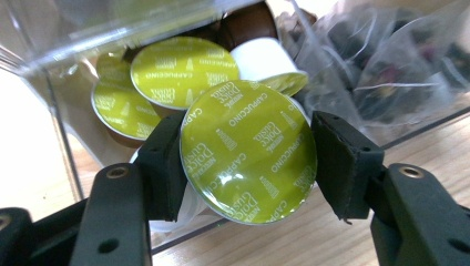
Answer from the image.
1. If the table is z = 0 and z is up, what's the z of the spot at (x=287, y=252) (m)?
0.000 m
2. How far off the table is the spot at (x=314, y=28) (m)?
0.085 m
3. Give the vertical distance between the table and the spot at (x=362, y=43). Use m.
0.073 m
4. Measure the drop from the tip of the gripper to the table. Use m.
0.095 m
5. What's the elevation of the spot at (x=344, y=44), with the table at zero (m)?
0.074 m
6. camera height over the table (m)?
0.179 m
